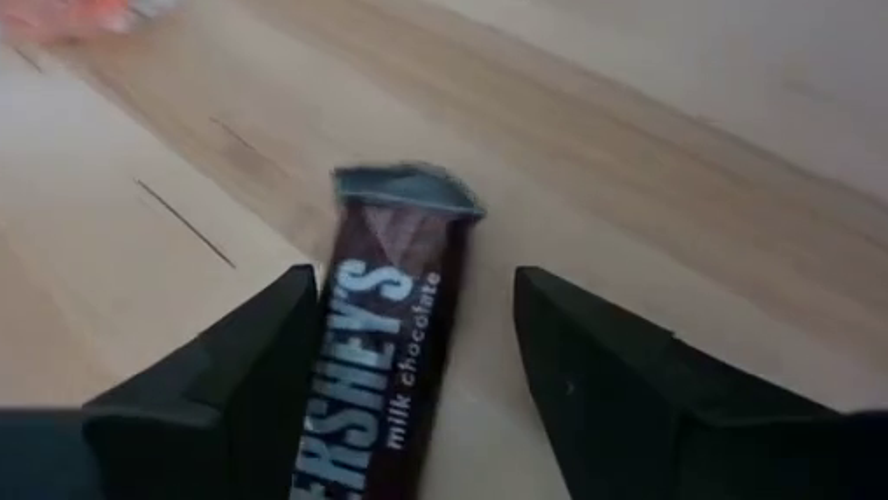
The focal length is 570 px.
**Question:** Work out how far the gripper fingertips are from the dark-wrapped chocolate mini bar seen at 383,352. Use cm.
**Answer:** 1.5 centimeters

